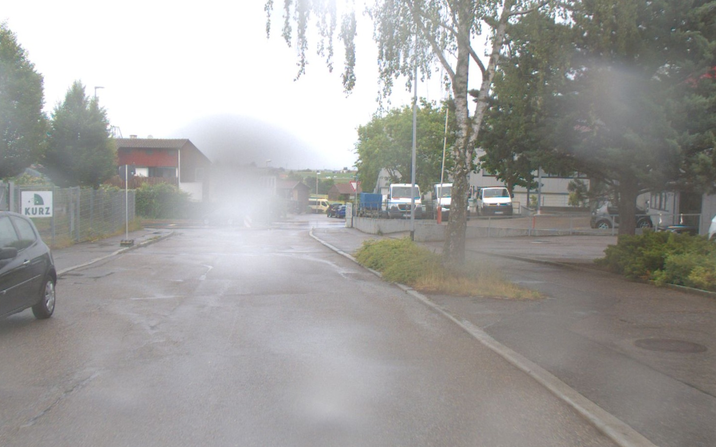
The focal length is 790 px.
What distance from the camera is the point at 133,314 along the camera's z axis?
37.8 feet

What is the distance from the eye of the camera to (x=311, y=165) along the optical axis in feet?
186

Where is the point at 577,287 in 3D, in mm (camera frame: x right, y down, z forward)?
(3799, 1060, 13926)

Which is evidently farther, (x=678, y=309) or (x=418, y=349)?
(x=678, y=309)

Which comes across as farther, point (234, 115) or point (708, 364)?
point (234, 115)

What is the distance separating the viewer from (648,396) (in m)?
6.50

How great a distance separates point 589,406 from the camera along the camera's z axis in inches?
247

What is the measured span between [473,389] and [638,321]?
14.1 feet

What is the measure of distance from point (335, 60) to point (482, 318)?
7.96 meters

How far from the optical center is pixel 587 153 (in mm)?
17505

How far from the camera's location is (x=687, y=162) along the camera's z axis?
15.4m

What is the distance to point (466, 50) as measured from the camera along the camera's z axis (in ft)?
51.8

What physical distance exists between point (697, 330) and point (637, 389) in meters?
3.62

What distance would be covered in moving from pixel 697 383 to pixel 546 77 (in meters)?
8.63

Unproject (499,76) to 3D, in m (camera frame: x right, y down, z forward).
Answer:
(2.72, -2.70, 15.36)

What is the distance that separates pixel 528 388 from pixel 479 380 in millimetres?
471

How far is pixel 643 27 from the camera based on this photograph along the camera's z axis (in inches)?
635

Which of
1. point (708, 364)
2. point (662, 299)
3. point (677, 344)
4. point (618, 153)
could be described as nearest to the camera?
point (708, 364)

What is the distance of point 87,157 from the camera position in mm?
43333

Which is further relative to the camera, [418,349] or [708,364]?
[418,349]

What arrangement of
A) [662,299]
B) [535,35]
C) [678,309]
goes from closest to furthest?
[678,309]
[662,299]
[535,35]

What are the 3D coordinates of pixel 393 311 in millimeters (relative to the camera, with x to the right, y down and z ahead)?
(533, 1270, 12119)

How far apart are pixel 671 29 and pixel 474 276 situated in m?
6.80
